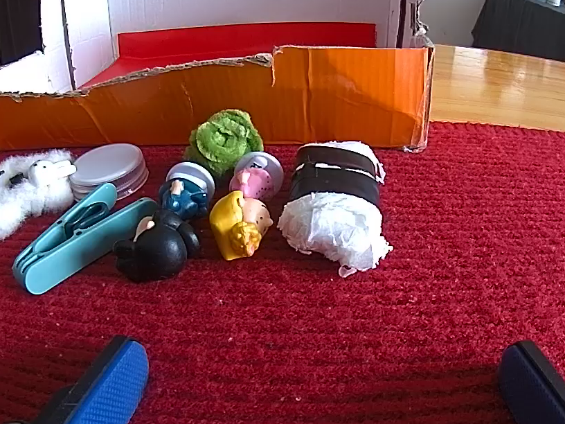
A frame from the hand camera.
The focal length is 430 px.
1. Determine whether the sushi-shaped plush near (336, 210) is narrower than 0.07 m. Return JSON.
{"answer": true}
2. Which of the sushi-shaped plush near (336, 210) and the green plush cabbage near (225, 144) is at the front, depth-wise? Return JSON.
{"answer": "sushi-shaped plush"}
